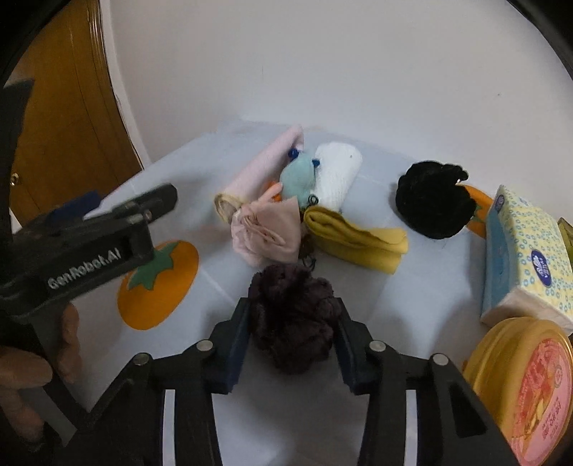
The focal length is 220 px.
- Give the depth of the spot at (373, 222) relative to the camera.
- Around 0.170 m.
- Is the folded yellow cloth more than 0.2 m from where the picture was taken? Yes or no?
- no
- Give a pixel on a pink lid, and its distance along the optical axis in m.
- This image doesn't seem to have a pink lid in it.
